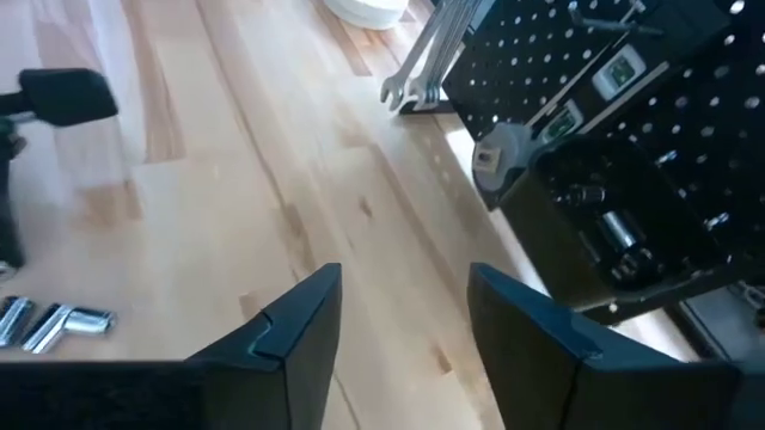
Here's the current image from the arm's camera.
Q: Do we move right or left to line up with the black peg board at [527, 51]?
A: right
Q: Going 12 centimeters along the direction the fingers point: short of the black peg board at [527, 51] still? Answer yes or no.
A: Yes
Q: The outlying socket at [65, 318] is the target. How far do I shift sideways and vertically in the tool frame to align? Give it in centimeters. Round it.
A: 19 to the left; 8 down
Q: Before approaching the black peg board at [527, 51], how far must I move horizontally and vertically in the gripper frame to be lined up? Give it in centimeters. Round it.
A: 12 to the right; 7 up
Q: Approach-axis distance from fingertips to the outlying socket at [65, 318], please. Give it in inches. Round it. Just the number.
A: 4
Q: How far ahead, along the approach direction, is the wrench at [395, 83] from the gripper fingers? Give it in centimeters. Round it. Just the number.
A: 27
